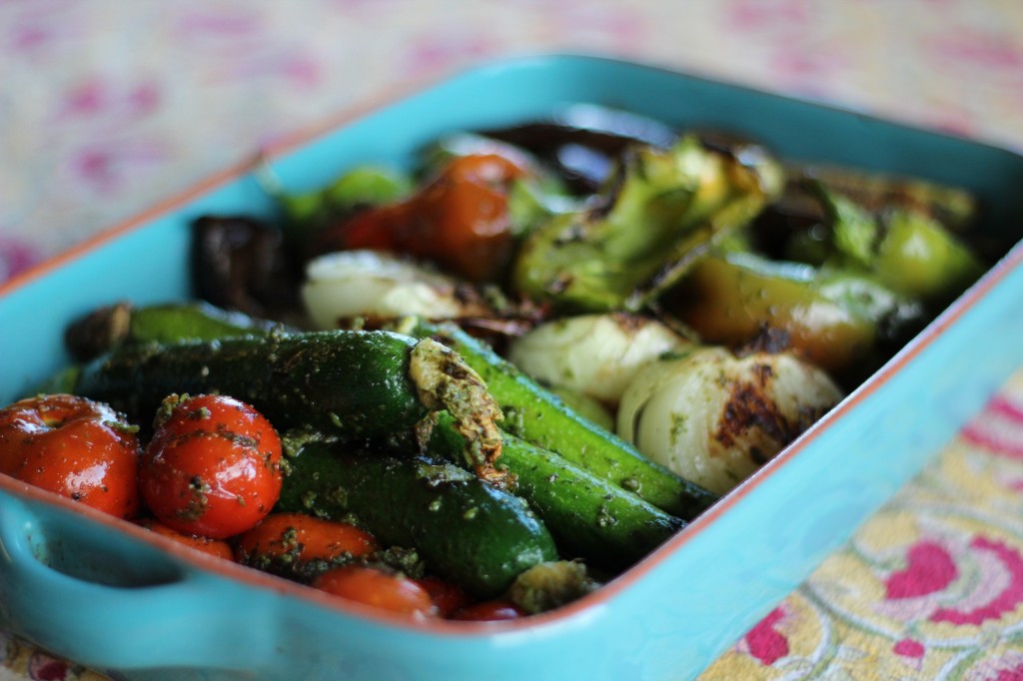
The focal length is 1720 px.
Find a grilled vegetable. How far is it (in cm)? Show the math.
Pixel: (275, 377)
Endpoints: (82, 371), (414, 386)
Apparent span = sqrt((414 - 82)^2 + (386 - 371)^2) = 332 px
True span: about 8.1 cm
Depth = focal length * true span / apparent span = 1720 * 8.1 / 332 = 42.0 cm
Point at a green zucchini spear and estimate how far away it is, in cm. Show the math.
Pixel: (566, 426)
Endpoints: (404, 323), (695, 515)
Apparent span = sqrt((695 - 404)^2 + (515 - 323)^2) = 349 px
True span: about 8.9 cm
Depth = focal length * true span / apparent span = 1720 * 8.9 / 349 = 43.9 cm
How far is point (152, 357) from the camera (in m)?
0.453
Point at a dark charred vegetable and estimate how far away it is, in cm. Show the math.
Pixel: (424, 512)
Endpoints: (291, 463), (552, 559)
Apparent span = sqrt((552 - 291)^2 + (559 - 463)^2) = 278 px
True span: about 6.5 cm
Depth = focal length * true span / apparent span = 1720 * 6.5 / 278 = 40.2 cm
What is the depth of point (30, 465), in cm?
40.1
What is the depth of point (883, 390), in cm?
42.9
